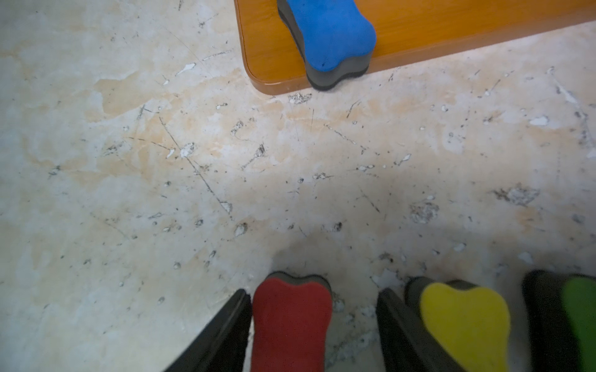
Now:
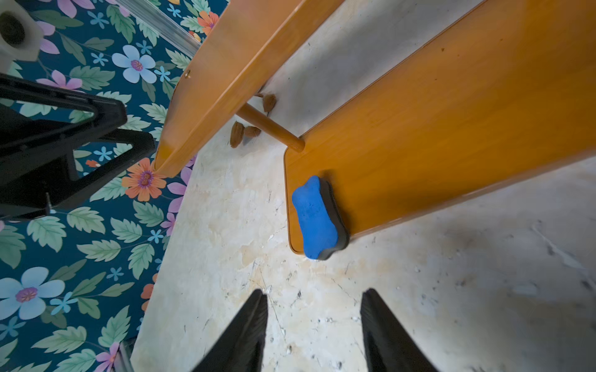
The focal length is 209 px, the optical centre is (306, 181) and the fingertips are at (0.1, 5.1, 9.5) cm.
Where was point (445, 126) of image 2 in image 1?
out of view
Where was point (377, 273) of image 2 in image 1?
[395, 114]
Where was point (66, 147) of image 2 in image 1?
out of view
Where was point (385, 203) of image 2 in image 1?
[421, 25]
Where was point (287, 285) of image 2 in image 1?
[233, 139]
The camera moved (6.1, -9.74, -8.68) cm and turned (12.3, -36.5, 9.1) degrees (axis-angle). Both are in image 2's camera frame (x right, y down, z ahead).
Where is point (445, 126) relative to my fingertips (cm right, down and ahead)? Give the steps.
Same point in image 1: out of view, so can't triangulate
Depth by eye ≈ 15.8 cm
Right of the camera ≈ 10.4 cm
Down from the camera ≈ -3.8 cm
Offset = (right, down, depth) - fingertips = (10.4, -3.8, 15.8) - (0.1, 5.1, 9.5) = (10.3, -8.9, 6.3) cm
Between the fingers? no
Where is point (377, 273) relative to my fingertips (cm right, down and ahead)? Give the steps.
Same point in image 1: (395, 114)
Lens distortion: small
Corrected for the turn = (395, 114) rotated by (-12.3, 36.5, -9.1) degrees = (615, 96)
Shift in x = 615 - 377 = 238 px
Pixels from centre = 615 - 306 = 309 px
Depth = (focal length × move right - pixels from centre × move ahead) / shift = (209 × 6.1 - 309 × (-8.68)) / 238 = (1274.9 - (-2682.12)) / 238 = 3957.02 / 238 = 16.6 cm
Right of the camera ≈ 5.6 cm
Down from the camera ≈ 6.8 cm
Offset = (right, down, depth) - fingertips = (5.6, 6.8, 16.6) - (0.1, 5.1, 9.5) = (5.5, 1.7, 7.1) cm
Between the fingers? no
